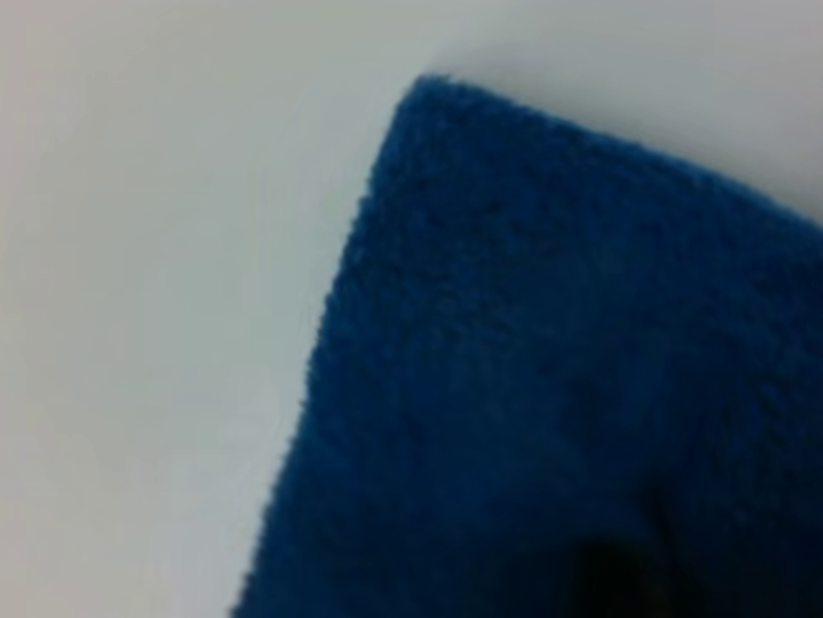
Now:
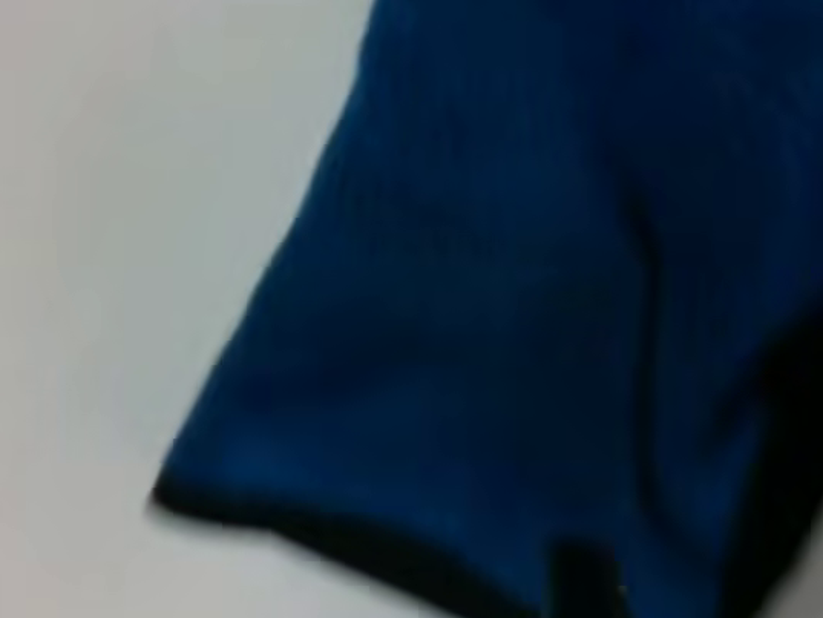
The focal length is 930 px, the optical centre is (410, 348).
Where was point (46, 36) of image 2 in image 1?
[67, 102]
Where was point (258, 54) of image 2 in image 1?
[323, 168]
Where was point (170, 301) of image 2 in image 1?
[141, 457]
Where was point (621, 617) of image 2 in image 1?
on the gripper
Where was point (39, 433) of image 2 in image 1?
out of view
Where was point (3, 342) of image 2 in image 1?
out of view
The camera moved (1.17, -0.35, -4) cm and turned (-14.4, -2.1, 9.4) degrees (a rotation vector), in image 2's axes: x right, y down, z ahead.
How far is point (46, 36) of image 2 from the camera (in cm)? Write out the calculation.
Match in image 1: (67, 102)
Lens distortion: small
Corrected for the turn = (67, 102) rotated by (14.4, 2.1, -9.4) degrees = (16, -100)
Parallax in y = -100 - 36 = -136 px
Pixels from centre = -100 - 348 = -448 px
Depth = (focal length · move down - pixels from centre · move ahead) / parallax = (930 · (-0.35) - (-448) · (-4)) / (-136) = (-325.5 - 1792) / (-136) = -2117.5 / (-136) = 15.6 cm
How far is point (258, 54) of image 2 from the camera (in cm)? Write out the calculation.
Match in image 1: (323, 168)
Lens distortion: small
Corrected for the turn = (323, 168) rotated by (14.4, 2.1, -9.4) degrees = (301, -75)
Parallax in y = -75 - 54 = -129 px
Pixels from centre = -75 - 348 = -423 px
Depth = (focal length · move down - pixels from centre · move ahead) / parallax = (930 · (-0.35) - (-423) · (-4)) / (-129) = (-325.5 - 1692) / (-129) = -2017.5 / (-129) = 15.6 cm
